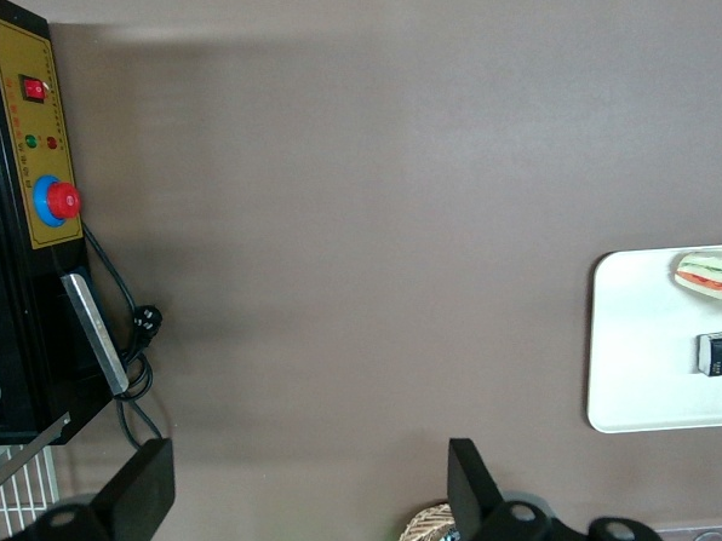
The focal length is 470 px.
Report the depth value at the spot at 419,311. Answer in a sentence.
Measured from the camera, the spot at 419,311 is 0.618 meters away.
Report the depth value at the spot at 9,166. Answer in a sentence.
Measured from the camera, the spot at 9,166 is 0.453 meters away.
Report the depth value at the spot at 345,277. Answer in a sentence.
Measured from the camera, the spot at 345,277 is 0.607 meters away.
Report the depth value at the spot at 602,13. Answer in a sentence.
Measured from the camera, the spot at 602,13 is 0.549 meters away.
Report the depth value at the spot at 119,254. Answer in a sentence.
Measured from the camera, the spot at 119,254 is 0.596 meters away.
